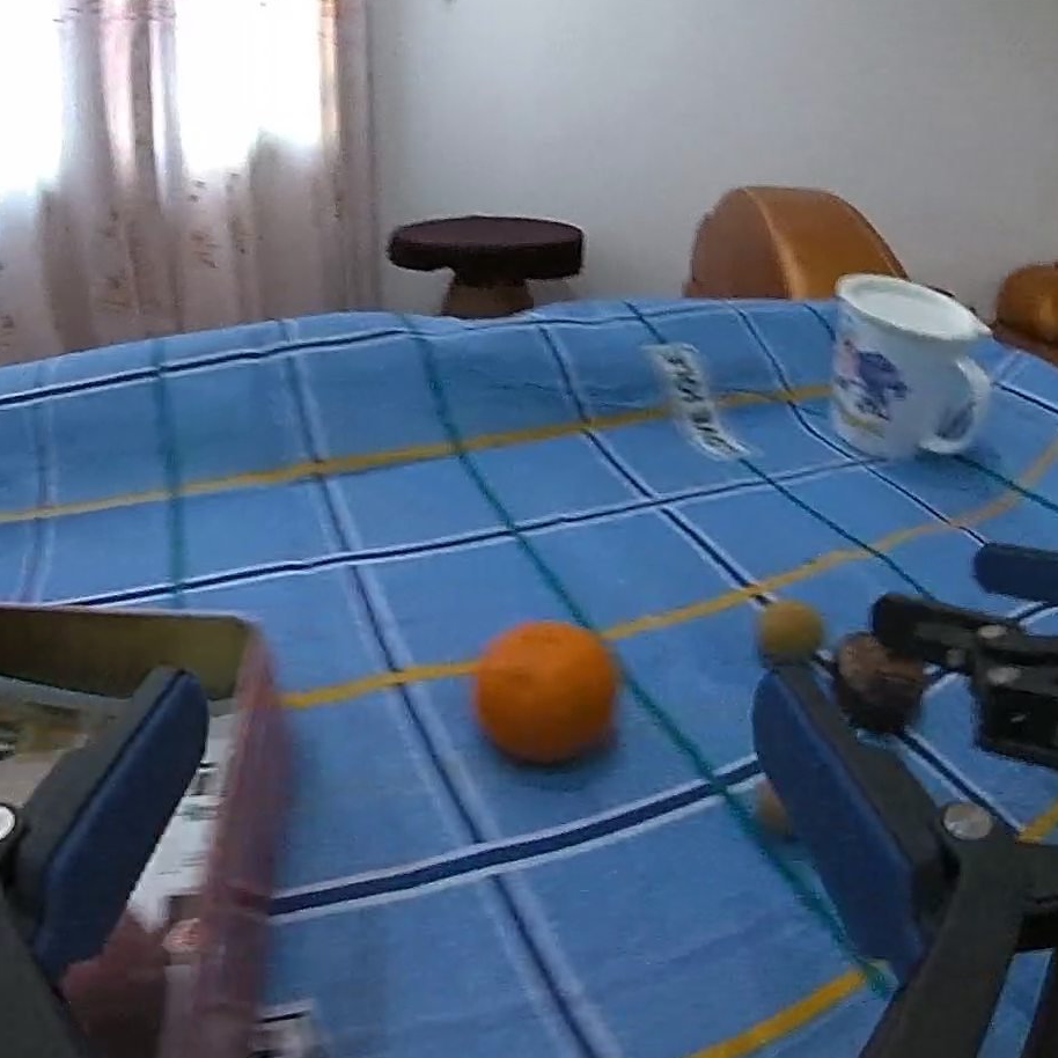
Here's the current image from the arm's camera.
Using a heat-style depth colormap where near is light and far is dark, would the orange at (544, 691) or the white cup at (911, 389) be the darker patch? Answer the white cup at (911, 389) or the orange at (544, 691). The white cup.
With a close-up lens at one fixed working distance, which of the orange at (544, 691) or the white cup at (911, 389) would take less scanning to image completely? The orange.
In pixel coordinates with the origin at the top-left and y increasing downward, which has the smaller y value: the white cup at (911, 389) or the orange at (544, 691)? The white cup.
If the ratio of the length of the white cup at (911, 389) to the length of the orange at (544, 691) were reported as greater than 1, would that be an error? No.
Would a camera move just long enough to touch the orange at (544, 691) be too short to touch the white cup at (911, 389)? Yes.
